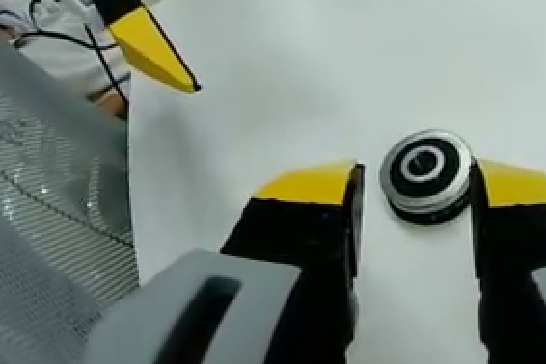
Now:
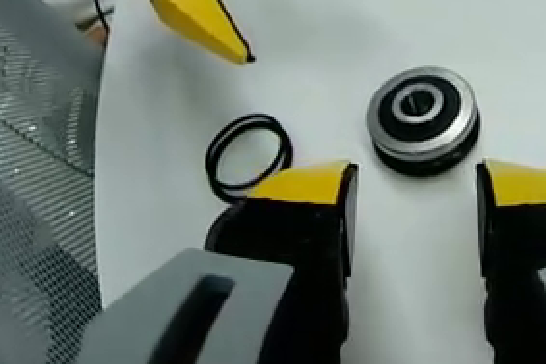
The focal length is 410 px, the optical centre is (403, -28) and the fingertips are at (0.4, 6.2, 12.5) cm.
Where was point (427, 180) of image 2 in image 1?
[433, 227]
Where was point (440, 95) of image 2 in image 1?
[442, 155]
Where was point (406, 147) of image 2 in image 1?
[414, 202]
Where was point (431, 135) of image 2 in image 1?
[435, 191]
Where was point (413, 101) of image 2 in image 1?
[419, 161]
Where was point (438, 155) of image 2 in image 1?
[442, 207]
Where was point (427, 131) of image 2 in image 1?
[432, 188]
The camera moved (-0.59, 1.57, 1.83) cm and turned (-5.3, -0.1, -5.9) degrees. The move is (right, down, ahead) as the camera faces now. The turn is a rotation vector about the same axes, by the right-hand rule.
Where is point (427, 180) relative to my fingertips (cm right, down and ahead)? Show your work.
Same point in image 1: (433, 227)
Lens distortion: too large to triangulate
Estimated depth ≈ 13.6 cm
Right of the camera ≈ 0.9 cm
Down from the camera ≈ 7.6 cm
From the fingertips = (right, down, depth) - fingertips = (0.9, 7.6, 13.6) - (0.4, 6.2, 12.5) = (0.5, 1.4, 1.1) cm
Would the fingertips close on that exact spot? maybe
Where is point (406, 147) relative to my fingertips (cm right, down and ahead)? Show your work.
Same point in image 1: (414, 202)
Lens distortion: too large to triangulate
Estimated depth ≈ 13.3 cm
Right of the camera ≈ 0.1 cm
Down from the camera ≈ 6.1 cm
From the fingertips = (right, down, depth) - fingertips = (0.1, 6.1, 13.3) - (0.4, 6.2, 12.5) = (-0.3, -0.1, 0.8) cm
Would the fingertips close on that exact spot? maybe
